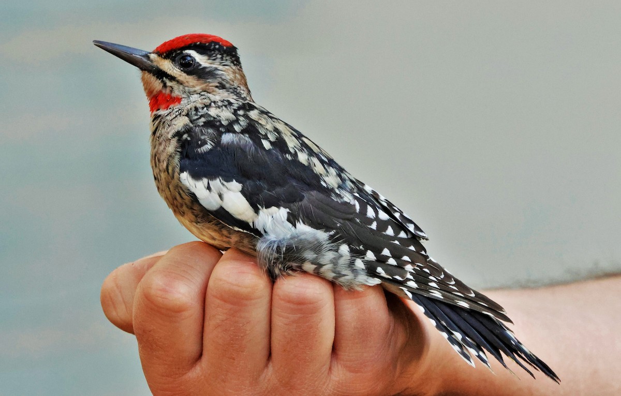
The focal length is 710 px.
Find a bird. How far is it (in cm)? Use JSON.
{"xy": [294, 197], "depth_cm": 24.6}
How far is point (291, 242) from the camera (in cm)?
23.8
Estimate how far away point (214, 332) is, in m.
0.24
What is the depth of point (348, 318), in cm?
24.4
